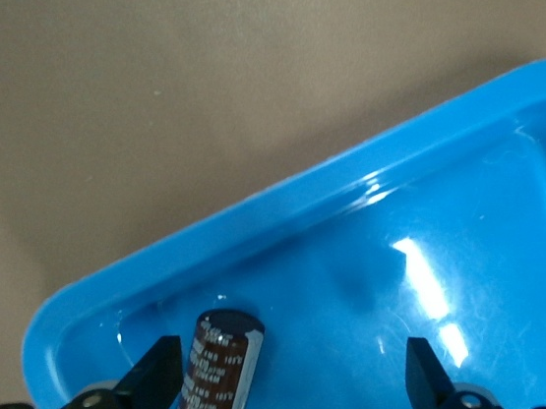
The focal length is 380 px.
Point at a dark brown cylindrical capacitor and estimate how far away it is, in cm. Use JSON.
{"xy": [228, 335], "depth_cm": 15.3}
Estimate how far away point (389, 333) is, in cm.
18.1
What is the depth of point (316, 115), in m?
0.170
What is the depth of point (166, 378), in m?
0.137
